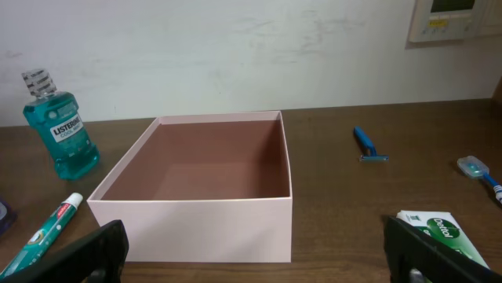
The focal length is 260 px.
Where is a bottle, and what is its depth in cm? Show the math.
Location: (51, 114)
Edges: (30, 71), (85, 173)
Size in pixels = √((85 − 30)² + (173 − 71)²) = 116 px
Real size ≈ 17.8 cm
Depth = focal length × real size / size in pixels = 260 × 17.8 / 116 = 39.9 cm
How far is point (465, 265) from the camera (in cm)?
6.2
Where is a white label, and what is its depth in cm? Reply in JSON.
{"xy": [67, 129], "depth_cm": 40.1}
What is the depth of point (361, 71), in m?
0.58
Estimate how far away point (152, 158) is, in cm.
37.3
